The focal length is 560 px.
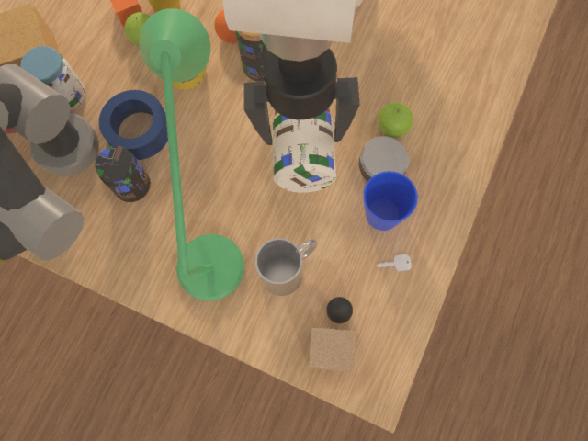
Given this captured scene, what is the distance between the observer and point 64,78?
96.4 centimetres

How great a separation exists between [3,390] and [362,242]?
4.520ft

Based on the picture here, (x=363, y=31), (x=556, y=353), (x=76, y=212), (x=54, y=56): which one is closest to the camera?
(x=76, y=212)

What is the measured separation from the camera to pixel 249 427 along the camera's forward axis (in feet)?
5.560

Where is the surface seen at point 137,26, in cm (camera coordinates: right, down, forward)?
(-28.8, -35.8, 103.2)

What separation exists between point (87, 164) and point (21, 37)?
0.249 meters

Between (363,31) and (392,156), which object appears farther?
(363,31)

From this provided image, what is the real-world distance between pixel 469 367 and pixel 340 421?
0.433 m

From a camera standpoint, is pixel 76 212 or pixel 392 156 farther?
pixel 392 156

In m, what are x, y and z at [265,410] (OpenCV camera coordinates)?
(-0.085, 0.579, 1.709)

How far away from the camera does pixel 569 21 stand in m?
2.094

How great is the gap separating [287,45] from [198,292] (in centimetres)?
49.8

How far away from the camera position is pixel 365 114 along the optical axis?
1030 mm

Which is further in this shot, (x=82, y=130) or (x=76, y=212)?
(x=82, y=130)

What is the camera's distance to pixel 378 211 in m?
0.970

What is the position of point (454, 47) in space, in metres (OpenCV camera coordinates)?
(0.306, -0.330, 1.068)

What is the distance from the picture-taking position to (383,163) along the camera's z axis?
96.2 cm

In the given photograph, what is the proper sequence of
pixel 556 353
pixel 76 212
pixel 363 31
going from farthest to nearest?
pixel 556 353, pixel 363 31, pixel 76 212

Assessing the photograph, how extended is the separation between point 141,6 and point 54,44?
0.182m

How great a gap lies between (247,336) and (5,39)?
0.671 m

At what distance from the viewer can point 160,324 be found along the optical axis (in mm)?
1792

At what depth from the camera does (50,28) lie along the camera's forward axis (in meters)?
1.100

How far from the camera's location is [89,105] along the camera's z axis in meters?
1.047
